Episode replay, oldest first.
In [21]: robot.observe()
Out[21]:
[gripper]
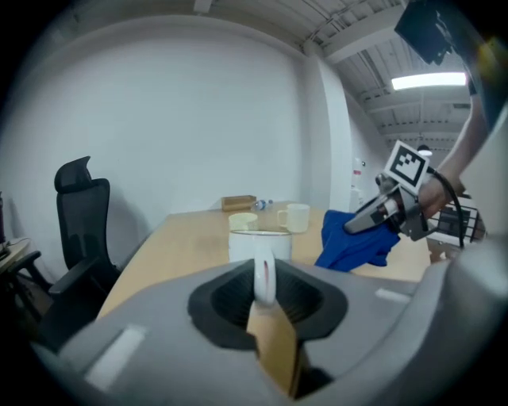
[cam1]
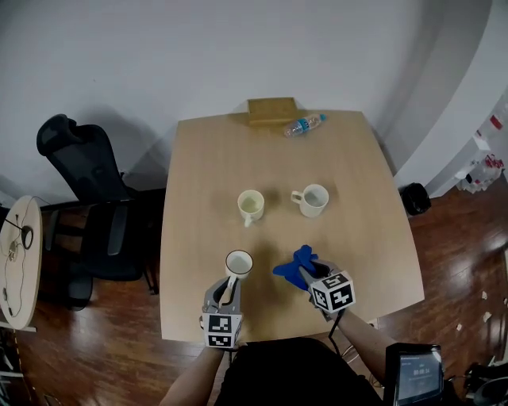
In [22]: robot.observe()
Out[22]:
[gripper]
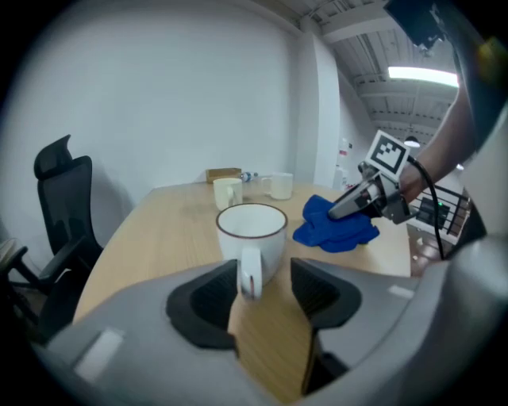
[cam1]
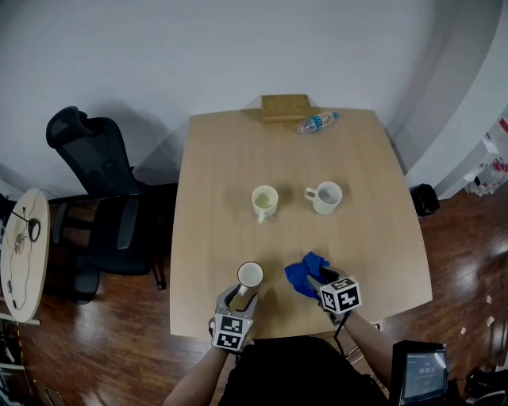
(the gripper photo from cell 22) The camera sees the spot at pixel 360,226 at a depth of 7.1 inches.
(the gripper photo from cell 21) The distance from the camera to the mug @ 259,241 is 4.4 inches.
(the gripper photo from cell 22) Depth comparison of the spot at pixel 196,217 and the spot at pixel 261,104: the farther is the spot at pixel 261,104.
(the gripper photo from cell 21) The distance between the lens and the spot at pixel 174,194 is 27.1 inches.
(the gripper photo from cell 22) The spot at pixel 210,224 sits 11.3 inches from the camera.
